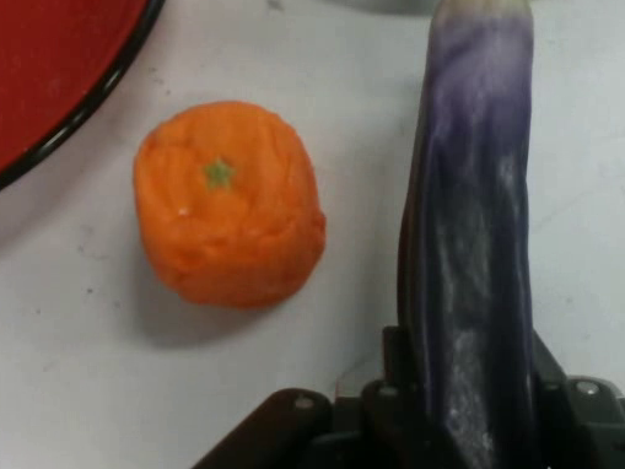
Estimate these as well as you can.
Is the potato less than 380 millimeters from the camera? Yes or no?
potato not visible

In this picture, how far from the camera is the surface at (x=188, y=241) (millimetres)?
about 203 millimeters

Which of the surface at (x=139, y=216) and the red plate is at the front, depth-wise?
the surface at (x=139, y=216)

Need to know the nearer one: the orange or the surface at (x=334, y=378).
the orange

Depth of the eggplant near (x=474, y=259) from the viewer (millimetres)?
about 163 millimeters

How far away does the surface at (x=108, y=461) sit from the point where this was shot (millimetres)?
about 246 millimeters

